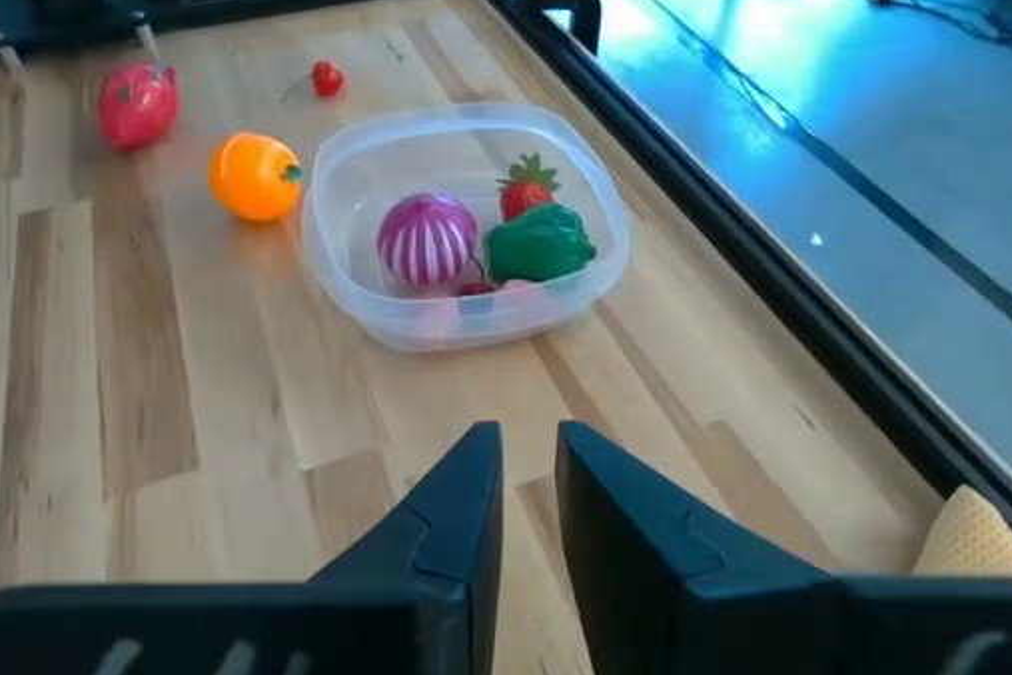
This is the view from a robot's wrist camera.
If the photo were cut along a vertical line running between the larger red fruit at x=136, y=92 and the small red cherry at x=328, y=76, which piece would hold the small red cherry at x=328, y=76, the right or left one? right
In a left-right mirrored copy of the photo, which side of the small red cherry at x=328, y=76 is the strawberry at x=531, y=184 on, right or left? left
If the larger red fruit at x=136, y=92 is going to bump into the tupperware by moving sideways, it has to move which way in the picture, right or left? right
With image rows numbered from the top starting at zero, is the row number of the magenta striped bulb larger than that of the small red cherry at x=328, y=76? yes
